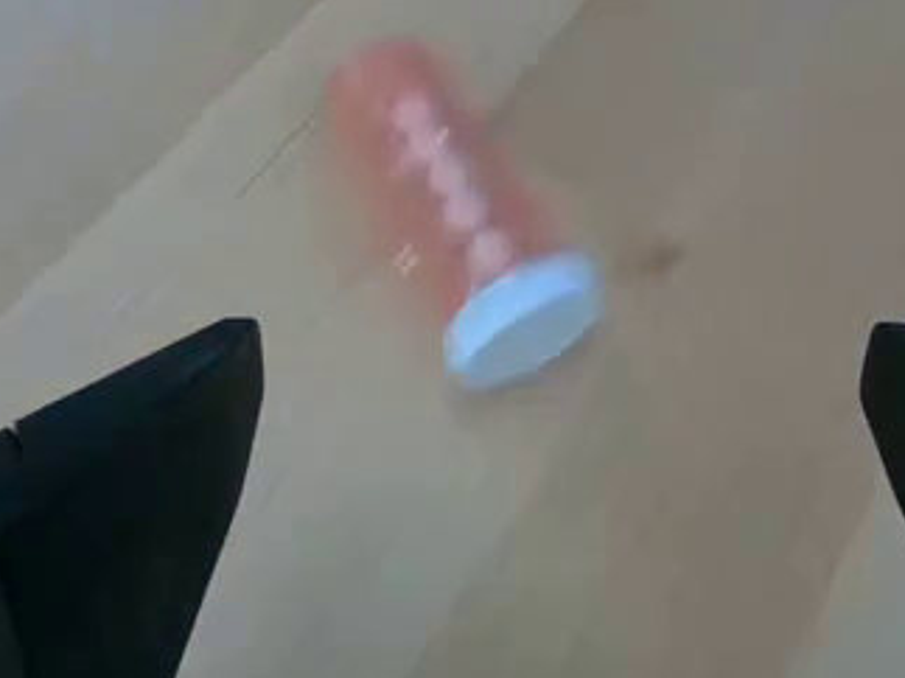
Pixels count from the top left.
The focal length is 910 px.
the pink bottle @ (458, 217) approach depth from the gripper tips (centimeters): 6.5
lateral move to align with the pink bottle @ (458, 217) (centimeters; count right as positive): -1.4
